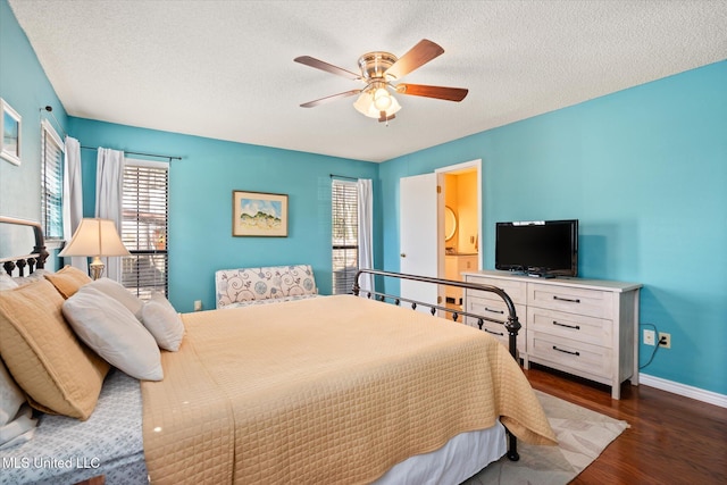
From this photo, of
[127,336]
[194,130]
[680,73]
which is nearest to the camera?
[127,336]

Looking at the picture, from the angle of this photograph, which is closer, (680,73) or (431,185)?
(680,73)

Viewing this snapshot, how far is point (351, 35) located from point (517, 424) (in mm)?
2341

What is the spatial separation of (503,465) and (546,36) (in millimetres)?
2500

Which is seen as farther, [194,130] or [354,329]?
[194,130]

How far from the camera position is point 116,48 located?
217 centimetres

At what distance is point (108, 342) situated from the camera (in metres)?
1.14

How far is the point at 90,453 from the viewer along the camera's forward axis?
0.86m

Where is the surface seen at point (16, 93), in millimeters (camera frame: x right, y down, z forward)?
(-2002, -859, 1926)

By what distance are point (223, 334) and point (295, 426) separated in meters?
0.94

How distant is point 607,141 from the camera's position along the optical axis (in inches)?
117

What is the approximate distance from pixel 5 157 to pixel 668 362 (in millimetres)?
4566

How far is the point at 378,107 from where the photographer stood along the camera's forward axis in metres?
2.20

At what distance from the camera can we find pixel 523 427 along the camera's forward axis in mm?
1629

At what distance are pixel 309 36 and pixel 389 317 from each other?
1.82 meters

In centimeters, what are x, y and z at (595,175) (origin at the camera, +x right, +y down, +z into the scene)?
(211, -61, 304)

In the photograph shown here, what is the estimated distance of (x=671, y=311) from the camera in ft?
8.55

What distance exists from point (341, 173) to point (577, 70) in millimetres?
3300

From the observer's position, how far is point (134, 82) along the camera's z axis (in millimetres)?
2631

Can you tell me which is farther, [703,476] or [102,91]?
[102,91]

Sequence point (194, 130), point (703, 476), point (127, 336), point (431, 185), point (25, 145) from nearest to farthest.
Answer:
point (127, 336) < point (703, 476) < point (25, 145) < point (194, 130) < point (431, 185)

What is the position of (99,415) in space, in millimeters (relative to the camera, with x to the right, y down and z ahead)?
(-777, 508, 982)

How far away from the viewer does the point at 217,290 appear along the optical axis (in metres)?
3.95
